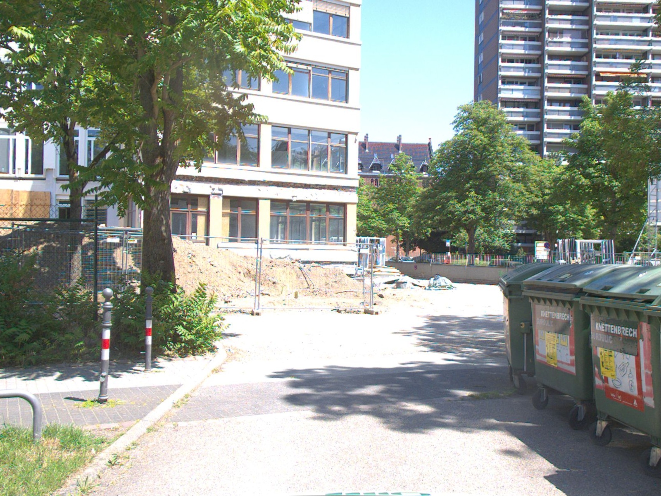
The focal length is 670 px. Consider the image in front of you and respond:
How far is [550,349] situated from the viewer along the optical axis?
6.77 m

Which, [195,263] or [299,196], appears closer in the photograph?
[195,263]

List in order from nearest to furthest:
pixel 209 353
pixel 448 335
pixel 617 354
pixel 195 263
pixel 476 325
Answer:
pixel 617 354 < pixel 209 353 < pixel 448 335 < pixel 476 325 < pixel 195 263

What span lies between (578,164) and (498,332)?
2922 cm

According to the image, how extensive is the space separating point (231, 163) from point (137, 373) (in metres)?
31.1

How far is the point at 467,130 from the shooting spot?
160 feet

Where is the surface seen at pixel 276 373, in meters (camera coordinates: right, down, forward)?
(-0.68, 1.49, 8.33)

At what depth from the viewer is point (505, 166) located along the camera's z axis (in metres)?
52.0

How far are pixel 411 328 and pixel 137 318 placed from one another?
718 cm

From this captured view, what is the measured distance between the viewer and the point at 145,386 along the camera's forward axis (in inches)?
276

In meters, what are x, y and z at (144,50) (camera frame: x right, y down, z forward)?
(-2.10, -2.12, 7.53)

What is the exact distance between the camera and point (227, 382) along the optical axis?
25.3 ft

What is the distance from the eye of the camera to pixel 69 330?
892cm

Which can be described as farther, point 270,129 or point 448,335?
point 270,129

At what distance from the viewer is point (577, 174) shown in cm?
3936

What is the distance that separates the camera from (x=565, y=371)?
21.1 feet

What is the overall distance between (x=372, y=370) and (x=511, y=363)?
1.83 meters

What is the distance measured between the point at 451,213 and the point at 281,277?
26967mm

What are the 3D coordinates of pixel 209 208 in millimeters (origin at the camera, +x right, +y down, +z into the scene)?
(-6791, -2139, 37546)

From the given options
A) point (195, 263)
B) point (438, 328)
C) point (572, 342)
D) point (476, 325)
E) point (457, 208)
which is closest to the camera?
point (572, 342)

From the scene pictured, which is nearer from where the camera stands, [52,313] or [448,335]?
[52,313]

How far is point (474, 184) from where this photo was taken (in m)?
51.9

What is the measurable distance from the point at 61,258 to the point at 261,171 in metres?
18.3
